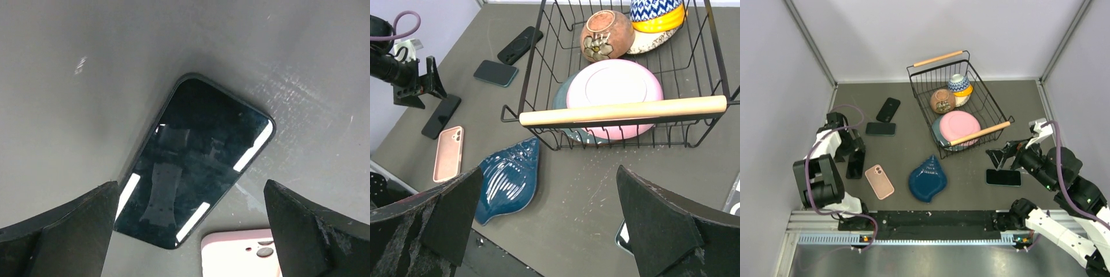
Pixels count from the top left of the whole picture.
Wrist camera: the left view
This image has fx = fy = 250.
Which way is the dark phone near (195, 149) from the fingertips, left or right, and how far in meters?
Right: 0.003 meters.
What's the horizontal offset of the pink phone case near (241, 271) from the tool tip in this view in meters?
Right: 0.052 meters.
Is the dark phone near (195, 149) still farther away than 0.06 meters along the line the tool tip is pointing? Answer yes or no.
No.
